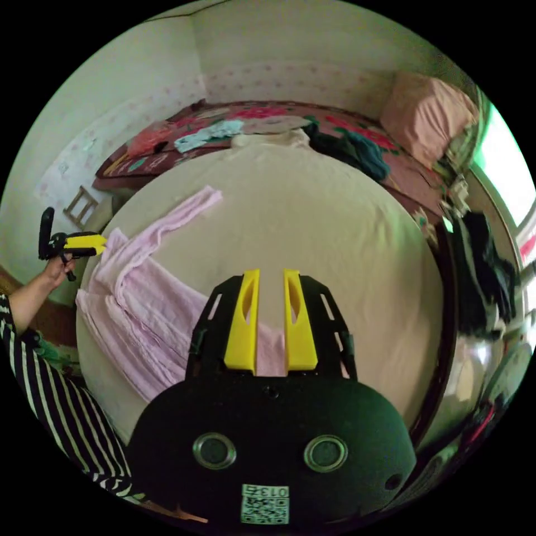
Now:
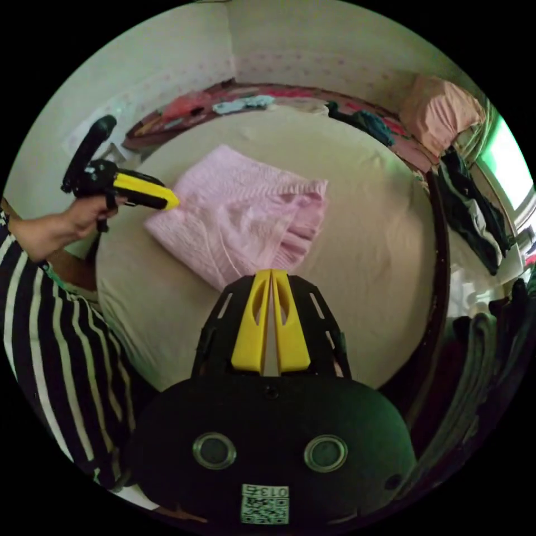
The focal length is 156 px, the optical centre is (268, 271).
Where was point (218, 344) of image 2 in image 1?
on the gripper
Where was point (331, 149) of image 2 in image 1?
[321, 228]
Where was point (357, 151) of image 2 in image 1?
[356, 220]
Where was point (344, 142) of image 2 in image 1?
[338, 202]
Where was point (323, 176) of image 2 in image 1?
hidden
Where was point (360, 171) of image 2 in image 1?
[363, 268]
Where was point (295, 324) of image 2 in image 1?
moved
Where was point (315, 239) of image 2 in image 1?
hidden
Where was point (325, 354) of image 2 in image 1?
on the gripper
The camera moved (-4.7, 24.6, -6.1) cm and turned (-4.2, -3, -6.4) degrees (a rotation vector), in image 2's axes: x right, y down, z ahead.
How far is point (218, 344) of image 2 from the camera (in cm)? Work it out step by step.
Same point in image 1: it moves with the camera, so can't triangulate
Depth ~ 6.6 cm
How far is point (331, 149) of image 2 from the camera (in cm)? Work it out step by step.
Same point in image 1: (321, 228)
Lens distortion: too large to triangulate
Depth ~ 33.8 cm
